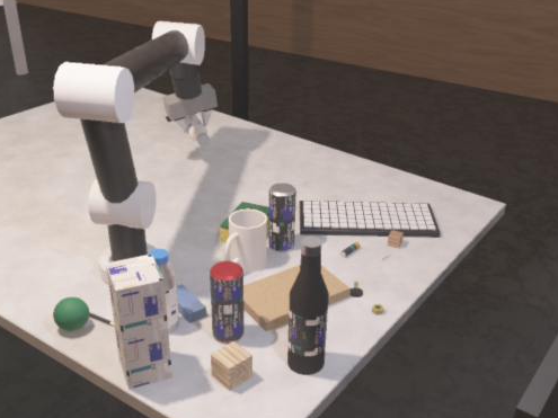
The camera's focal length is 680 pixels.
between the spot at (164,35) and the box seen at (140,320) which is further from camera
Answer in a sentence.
I think the spot at (164,35).
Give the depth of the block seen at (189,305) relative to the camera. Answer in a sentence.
It's about 1.18 m away.
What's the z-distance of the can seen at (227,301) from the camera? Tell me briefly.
Around 1.08 m.
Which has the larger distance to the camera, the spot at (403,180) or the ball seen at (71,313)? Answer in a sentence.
It's the spot at (403,180).
